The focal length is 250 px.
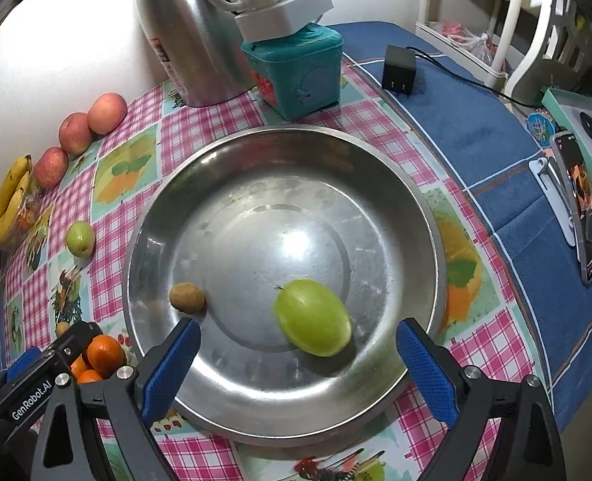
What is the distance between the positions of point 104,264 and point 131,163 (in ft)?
0.435

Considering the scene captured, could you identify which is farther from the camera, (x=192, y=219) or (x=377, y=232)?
(x=192, y=219)

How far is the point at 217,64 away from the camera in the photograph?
22.4 cm

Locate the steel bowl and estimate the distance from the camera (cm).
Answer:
[399,199], 16.5 cm

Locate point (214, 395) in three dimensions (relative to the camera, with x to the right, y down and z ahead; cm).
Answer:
(-5.8, 10.8, 14.3)

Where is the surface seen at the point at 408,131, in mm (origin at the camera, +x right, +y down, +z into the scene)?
(113, -111, 217)

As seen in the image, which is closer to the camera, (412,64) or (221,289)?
(221,289)

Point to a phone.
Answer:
[584, 215]

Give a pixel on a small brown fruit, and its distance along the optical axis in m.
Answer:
(187, 297), 0.165 m

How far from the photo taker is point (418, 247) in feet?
0.505

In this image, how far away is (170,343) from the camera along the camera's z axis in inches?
3.24

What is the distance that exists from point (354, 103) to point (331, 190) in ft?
0.404

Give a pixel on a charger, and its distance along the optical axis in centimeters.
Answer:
(397,73), 21.7 centimeters

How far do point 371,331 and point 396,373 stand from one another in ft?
0.126

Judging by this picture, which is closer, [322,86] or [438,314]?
[438,314]

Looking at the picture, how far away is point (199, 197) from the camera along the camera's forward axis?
20.6 cm

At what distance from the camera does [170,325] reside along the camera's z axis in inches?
6.78

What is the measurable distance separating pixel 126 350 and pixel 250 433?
0.144m

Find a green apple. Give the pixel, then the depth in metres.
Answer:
(313, 317), 0.136 metres

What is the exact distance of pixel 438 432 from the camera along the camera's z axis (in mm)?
115

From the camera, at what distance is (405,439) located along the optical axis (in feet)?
0.389

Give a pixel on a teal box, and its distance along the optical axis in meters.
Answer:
[298, 73], 0.183 meters

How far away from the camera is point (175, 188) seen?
19.4 centimetres
